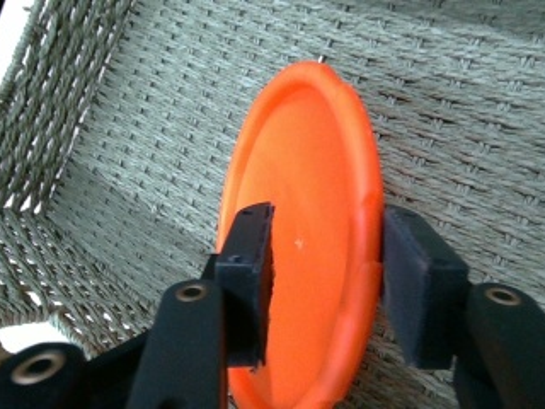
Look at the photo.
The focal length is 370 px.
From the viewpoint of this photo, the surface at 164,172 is 0.266 m away.
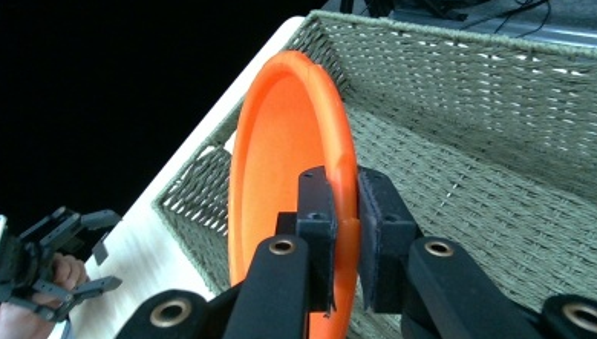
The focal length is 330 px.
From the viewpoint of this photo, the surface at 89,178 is 1.052 m away.
